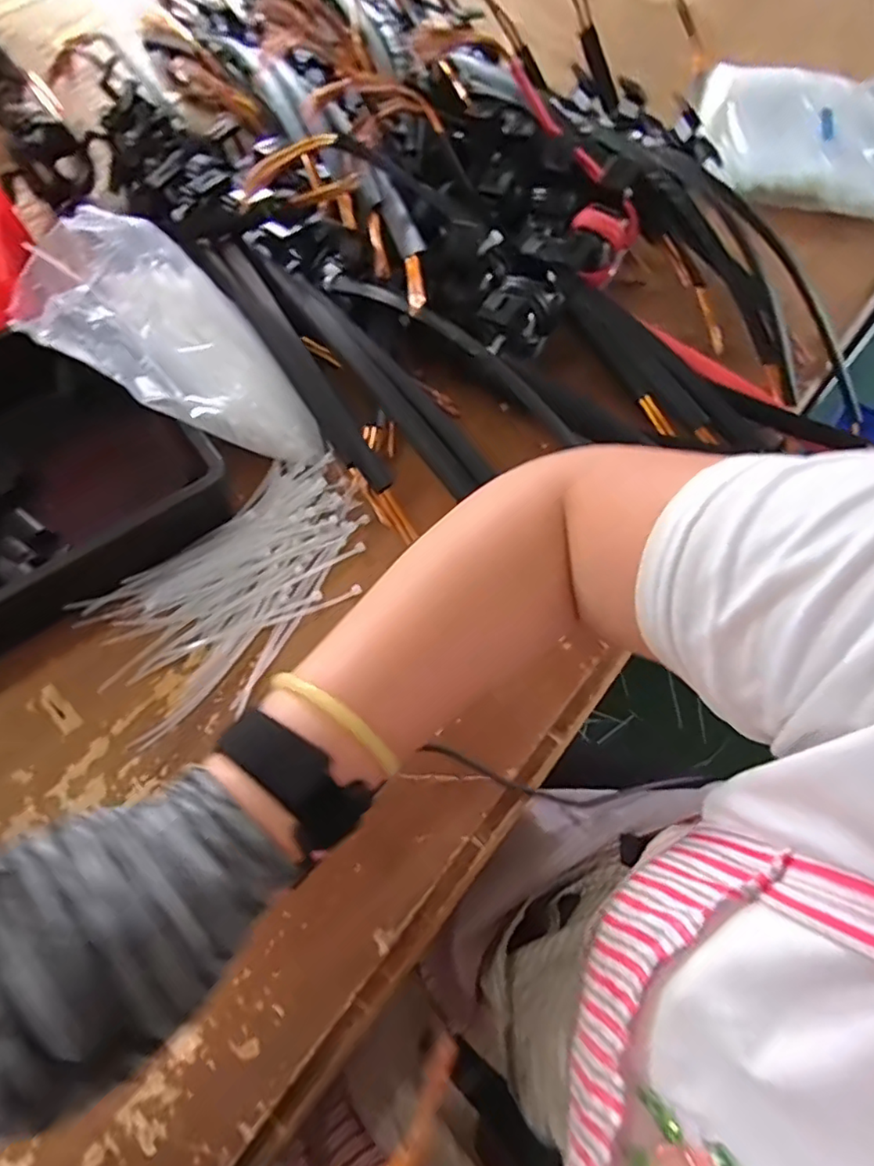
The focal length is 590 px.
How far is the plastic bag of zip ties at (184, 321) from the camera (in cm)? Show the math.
Edge pixels: (22, 271), (325, 445)
Physical span ~ 26.6 cm
Span in the image = sqrt((325 - 22)**2 + (445 - 271)**2) = 349 px
Depth = focal length * physical span / span in the image = 590 * 26.6 / 349 = 45.0 cm
